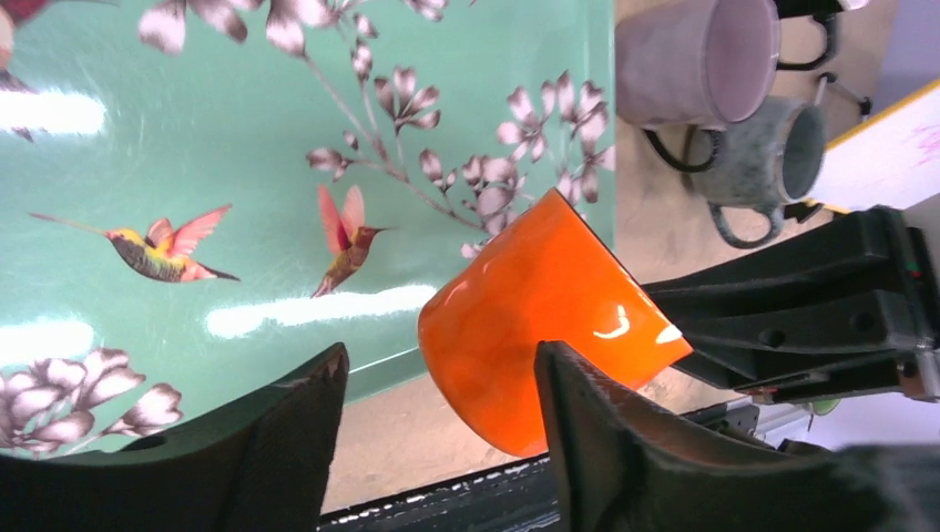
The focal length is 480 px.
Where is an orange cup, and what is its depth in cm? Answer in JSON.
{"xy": [547, 287], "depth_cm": 17.4}
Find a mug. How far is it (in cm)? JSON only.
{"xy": [696, 50], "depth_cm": 29.3}
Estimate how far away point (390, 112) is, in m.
0.27
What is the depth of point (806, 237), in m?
0.21
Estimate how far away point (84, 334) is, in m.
0.22
